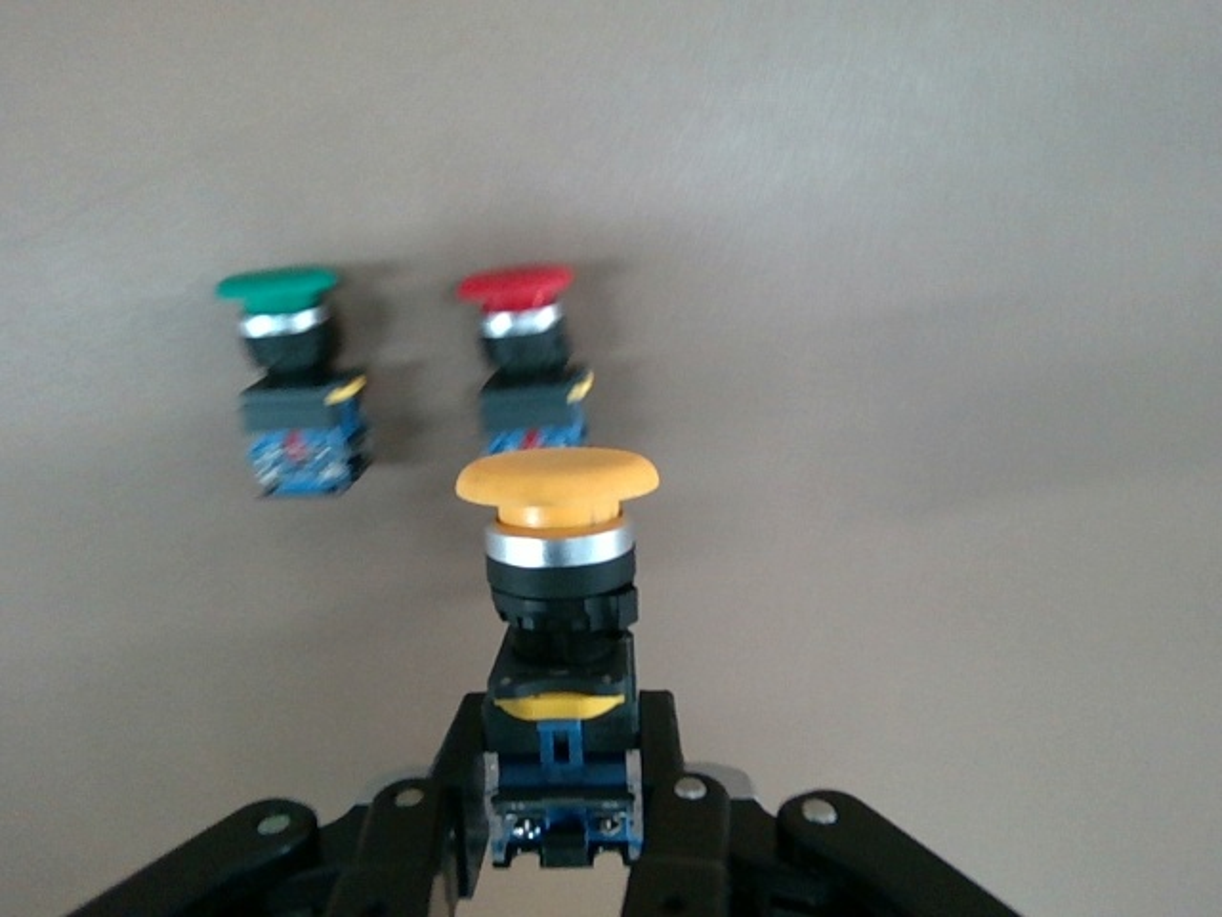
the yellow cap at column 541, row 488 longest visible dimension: 40mm.
